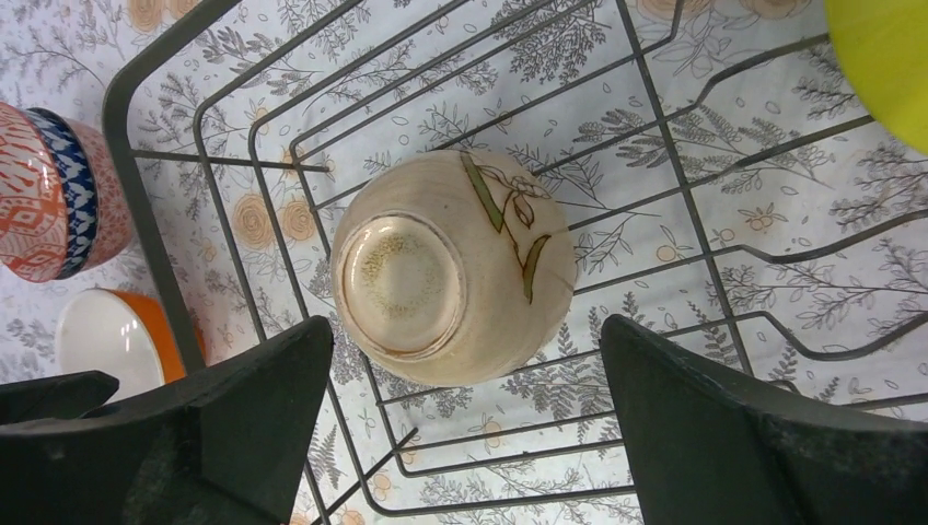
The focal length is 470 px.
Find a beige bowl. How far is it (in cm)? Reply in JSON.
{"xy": [452, 248], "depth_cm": 17.1}
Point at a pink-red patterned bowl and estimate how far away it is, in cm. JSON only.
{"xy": [33, 216], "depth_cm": 30.0}
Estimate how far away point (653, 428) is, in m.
0.11
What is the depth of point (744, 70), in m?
0.21
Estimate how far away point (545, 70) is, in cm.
24.0
